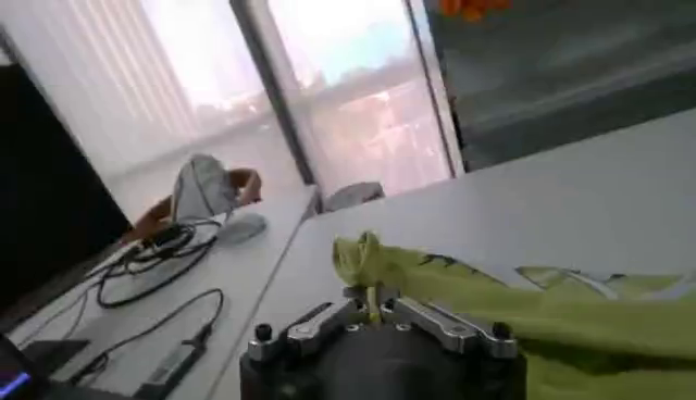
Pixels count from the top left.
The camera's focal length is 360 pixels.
Input: What's the z-distance of the shirt at (x=522, y=299) from the camera? A rough figure will do. Tell me briefly. If something is missing from the image, reply absent.
Output: Roughly 29 centimetres from the viewpoint.
Input: If I'm looking through this camera, how far away is the spot at (x=182, y=208)? A rough figure will do. Tell me briefly.
Output: 149 centimetres or so.
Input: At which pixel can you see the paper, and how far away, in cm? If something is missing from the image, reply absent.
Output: absent
